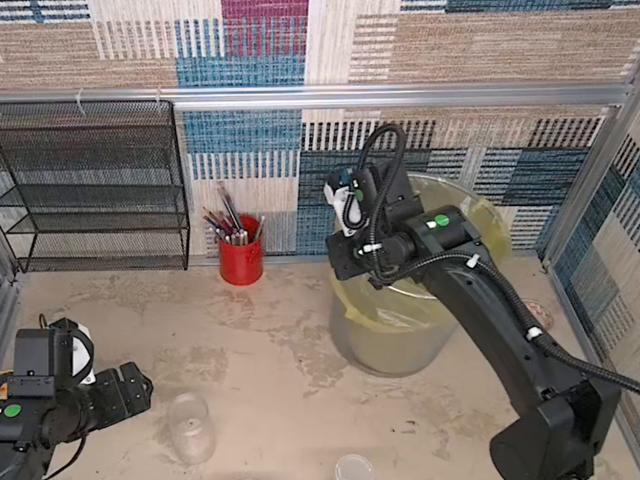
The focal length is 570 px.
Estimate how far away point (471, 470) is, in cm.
93.7
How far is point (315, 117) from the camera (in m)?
1.016
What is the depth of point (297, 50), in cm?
91.6
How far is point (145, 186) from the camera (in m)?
1.123
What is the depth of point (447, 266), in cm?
59.0
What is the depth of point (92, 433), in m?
0.724
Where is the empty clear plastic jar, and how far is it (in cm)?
(194, 440), 91.6 cm
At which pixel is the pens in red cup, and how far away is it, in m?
(225, 227), 1.142 m
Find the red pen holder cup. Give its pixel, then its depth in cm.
(240, 263), 116.0 cm
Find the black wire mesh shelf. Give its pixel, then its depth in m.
(80, 186), 1.124 m
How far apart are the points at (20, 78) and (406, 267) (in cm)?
71.8
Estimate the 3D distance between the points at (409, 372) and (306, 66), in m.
0.562
